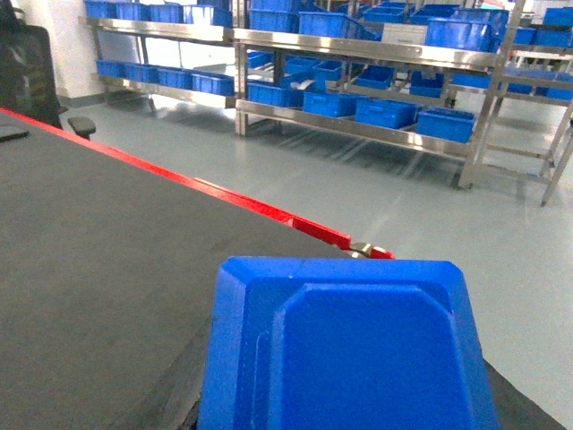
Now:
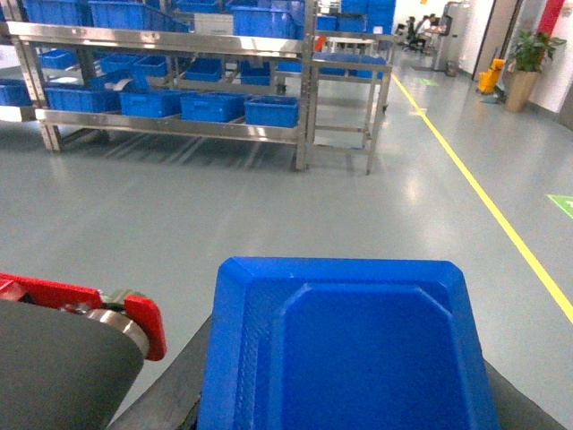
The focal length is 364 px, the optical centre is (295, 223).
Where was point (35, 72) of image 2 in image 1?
[243, 69]
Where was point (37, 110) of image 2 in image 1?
[237, 100]
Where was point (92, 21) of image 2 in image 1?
[298, 28]
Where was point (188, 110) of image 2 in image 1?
[362, 113]
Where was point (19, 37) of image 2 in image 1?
[239, 40]
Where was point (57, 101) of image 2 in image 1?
[254, 94]
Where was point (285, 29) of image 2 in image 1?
[480, 41]
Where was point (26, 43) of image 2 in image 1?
[242, 45]
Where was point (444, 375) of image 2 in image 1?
on the gripper
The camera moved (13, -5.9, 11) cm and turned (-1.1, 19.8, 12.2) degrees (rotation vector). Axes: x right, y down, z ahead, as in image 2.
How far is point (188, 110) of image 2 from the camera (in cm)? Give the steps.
Same point in image 1: (362, 113)
Lens distortion: small
Without the rotation = (362, 113) rotated by (1.1, -19.8, -12.2) degrees = (210, 106)
Disparity in x = 210 − 188 = 22 px
Pixels from centre = 210 − 295 = -85 px
Depth = (focal length × move right − pixels from centre × move ahead) / disparity = (364 × 13 − (-85) × 11) / 22 = (4732 − (-935)) / 22 = 5667 / 22 = 257.6 cm
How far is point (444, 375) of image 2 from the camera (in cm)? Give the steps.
Same point in image 1: it moves with the camera, so can't triangulate
Estimated depth ≈ 6.1 cm
